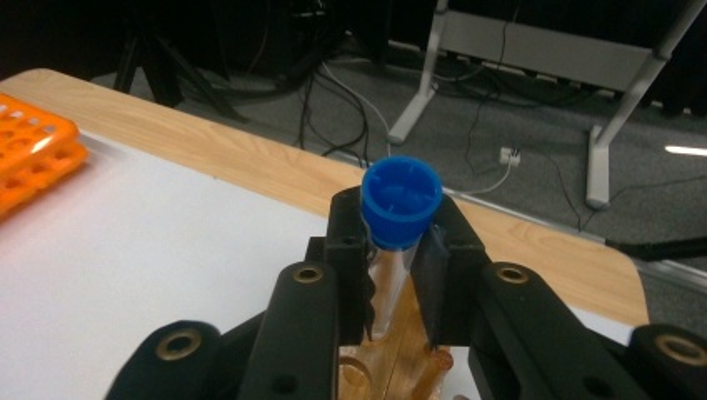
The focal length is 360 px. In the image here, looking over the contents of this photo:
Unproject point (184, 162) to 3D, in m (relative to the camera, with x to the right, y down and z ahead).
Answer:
(-0.188, -0.041, 0.403)

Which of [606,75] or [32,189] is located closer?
[32,189]

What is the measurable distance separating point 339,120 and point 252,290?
1335 mm

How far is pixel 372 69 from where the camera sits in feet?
6.132

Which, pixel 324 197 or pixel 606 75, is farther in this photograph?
pixel 606 75

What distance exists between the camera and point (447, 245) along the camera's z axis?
2.95 inches

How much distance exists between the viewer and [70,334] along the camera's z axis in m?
0.246

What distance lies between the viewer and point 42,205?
322 mm

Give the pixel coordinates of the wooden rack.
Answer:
(399, 354)

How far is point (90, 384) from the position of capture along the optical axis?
226 millimetres

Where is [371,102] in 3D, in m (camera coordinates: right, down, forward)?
(0.084, -0.443, 1.659)

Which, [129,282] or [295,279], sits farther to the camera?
[129,282]

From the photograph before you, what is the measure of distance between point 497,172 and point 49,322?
1.365 m

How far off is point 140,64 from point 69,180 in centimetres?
128.9

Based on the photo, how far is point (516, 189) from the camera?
4.311 feet

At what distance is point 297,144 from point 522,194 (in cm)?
86.2

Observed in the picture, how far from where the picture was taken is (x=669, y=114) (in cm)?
168.2

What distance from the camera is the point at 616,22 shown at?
58.32 inches

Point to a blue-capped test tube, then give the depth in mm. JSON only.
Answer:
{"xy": [397, 219], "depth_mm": 80}
